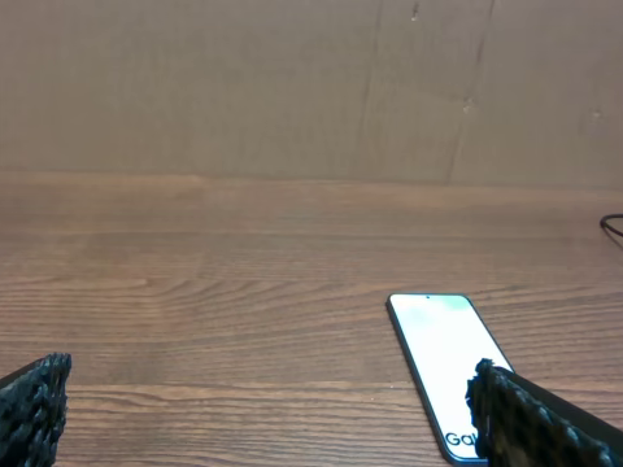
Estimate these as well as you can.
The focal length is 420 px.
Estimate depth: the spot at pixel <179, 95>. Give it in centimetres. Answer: ~53.4 cm
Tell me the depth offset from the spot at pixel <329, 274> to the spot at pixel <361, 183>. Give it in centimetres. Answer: ~19.9 cm
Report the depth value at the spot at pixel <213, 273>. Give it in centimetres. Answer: ~40.2 cm
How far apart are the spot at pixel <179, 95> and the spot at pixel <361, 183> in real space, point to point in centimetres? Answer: ~27.8 cm
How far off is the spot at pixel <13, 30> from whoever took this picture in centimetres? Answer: ~47.0 cm
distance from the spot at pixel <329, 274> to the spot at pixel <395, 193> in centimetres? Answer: ~22.9 cm
